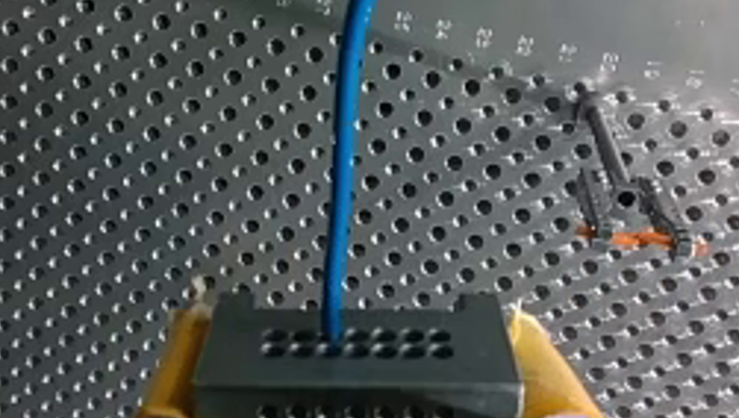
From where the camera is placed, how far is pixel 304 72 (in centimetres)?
44.6

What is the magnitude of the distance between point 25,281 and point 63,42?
0.147 metres

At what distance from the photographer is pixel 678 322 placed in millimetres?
467

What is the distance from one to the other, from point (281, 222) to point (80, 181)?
0.379 feet

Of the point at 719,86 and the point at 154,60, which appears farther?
the point at 154,60

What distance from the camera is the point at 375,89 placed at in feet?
1.462

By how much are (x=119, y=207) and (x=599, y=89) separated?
262 mm

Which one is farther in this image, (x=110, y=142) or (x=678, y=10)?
(x=110, y=142)

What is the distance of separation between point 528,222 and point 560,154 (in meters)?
0.039

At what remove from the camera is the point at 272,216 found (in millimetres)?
479

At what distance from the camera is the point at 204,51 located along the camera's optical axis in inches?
17.66

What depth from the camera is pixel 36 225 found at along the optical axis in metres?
0.499

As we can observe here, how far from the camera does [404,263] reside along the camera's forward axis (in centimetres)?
47.6

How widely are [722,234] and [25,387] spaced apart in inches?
16.16

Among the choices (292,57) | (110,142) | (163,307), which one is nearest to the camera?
(292,57)

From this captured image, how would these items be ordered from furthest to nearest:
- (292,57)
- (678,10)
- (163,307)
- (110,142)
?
(163,307), (110,142), (292,57), (678,10)

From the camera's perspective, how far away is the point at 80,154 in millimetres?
483

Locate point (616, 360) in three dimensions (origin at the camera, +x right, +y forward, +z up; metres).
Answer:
(0.134, 0.484, -0.082)

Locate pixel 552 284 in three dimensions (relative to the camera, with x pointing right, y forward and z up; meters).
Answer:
(0.096, 0.469, -0.040)

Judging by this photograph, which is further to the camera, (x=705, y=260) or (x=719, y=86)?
(x=705, y=260)

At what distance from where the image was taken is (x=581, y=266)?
0.463m

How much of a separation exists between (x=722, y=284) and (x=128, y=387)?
341 millimetres

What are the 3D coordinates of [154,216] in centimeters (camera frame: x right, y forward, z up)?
(-11.9, 48.6, -0.4)
